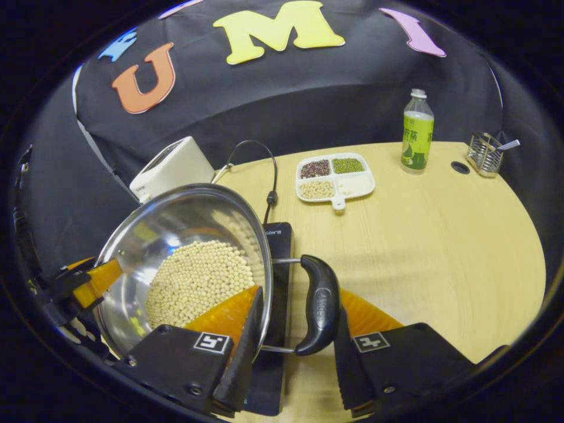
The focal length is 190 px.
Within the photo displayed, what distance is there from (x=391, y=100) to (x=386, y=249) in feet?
1.730

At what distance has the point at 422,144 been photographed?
267mm

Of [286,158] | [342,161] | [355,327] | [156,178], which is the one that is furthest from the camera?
[286,158]

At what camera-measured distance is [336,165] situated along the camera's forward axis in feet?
1.293

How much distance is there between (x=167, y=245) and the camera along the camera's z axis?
23.2 cm

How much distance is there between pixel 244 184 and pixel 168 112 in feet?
1.337

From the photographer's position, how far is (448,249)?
0.665 ft

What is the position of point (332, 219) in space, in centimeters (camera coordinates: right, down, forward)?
(8.8, 1.5, 31.7)

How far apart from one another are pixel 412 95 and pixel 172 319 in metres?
0.529

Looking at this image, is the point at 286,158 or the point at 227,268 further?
the point at 286,158

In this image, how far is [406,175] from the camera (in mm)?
335

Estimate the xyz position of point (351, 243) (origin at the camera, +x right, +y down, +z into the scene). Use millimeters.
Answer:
(107, 56, 274)

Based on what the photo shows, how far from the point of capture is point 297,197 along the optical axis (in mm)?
378

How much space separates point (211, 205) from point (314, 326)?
6.90 inches

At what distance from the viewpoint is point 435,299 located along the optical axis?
0.163m

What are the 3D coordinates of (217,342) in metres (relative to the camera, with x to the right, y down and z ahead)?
(-0.029, 0.065, 0.060)

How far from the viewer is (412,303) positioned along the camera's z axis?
0.578ft

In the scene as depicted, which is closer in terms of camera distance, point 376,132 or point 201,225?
point 201,225

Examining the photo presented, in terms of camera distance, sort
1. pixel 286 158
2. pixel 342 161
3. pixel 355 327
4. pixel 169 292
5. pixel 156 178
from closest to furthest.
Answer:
pixel 355 327, pixel 169 292, pixel 156 178, pixel 342 161, pixel 286 158

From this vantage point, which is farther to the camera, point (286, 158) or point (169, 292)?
point (286, 158)

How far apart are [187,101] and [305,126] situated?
0.390 m

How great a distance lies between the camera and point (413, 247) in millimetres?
232

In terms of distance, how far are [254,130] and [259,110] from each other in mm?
76
